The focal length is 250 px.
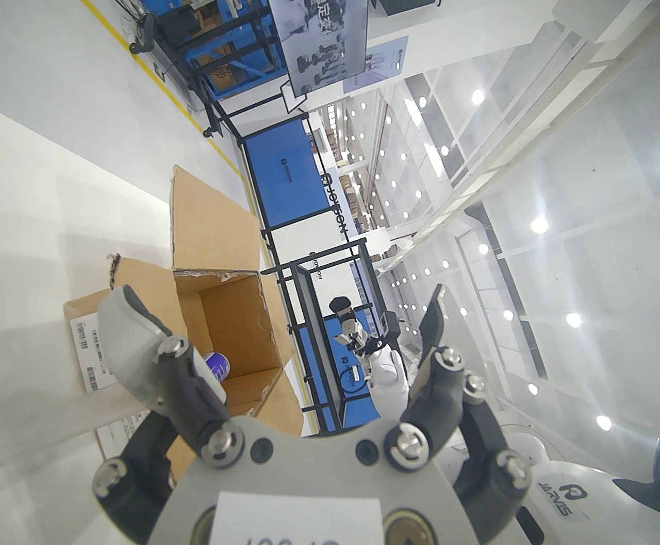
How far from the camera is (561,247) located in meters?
3.65

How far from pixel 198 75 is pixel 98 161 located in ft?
5.90

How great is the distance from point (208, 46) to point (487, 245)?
5306 millimetres

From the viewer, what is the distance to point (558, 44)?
281.5 cm

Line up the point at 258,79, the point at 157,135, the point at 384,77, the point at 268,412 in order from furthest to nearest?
the point at 384,77 > the point at 258,79 > the point at 157,135 > the point at 268,412

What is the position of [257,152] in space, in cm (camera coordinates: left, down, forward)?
(87.1, -184.9, 363.3)

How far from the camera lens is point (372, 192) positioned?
5.84m

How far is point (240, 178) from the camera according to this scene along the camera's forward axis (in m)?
3.33

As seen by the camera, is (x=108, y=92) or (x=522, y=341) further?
(x=522, y=341)

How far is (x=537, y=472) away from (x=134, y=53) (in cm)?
288.1

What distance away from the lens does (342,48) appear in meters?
2.29

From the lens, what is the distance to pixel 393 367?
25.42 inches

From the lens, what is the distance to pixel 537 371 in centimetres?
439.1

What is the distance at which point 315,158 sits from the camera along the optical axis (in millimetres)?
3561

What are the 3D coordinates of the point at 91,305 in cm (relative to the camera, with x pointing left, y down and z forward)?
(28.2, 3.6, 29.7)

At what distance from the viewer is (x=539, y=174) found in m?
3.75

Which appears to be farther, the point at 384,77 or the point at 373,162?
the point at 373,162

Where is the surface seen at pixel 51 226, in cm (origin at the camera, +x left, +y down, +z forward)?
(35.5, -6.7, 30.7)

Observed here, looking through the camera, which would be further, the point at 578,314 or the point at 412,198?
the point at 412,198

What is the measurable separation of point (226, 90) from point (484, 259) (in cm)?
518.3

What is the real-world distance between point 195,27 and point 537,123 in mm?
4425

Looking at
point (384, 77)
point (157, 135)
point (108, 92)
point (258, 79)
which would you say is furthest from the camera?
point (384, 77)

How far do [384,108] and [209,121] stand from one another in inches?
160.92
